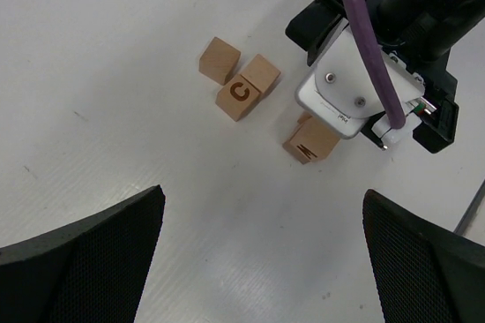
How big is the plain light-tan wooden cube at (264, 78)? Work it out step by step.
Real size ≈ 3.3 cm
Endpoints: (248, 63), (273, 87)
Size in the image = √((273 - 248)² + (87 - 63)²) = 35 px
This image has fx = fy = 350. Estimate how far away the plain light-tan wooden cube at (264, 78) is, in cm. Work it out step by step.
Distance from the camera = focal length × real size / size in the image = 350 × 3.3 / 35 = 33.0 cm
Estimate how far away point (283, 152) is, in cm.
36.2
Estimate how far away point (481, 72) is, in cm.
44.1
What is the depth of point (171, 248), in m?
0.322
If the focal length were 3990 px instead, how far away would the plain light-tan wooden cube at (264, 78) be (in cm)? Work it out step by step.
Distance from the camera = focal length × real size / size in the image = 3990 × 3.3 / 35 = 376.2 cm
